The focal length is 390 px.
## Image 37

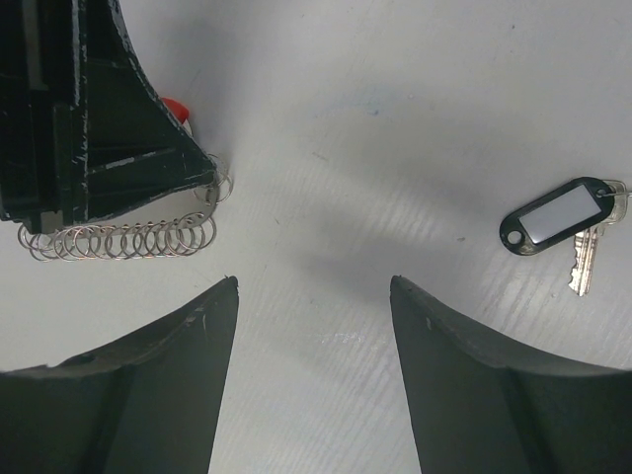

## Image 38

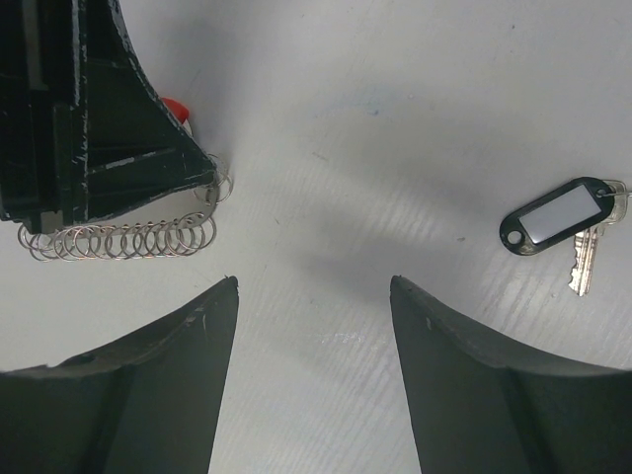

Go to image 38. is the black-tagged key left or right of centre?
right
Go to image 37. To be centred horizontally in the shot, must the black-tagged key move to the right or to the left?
left
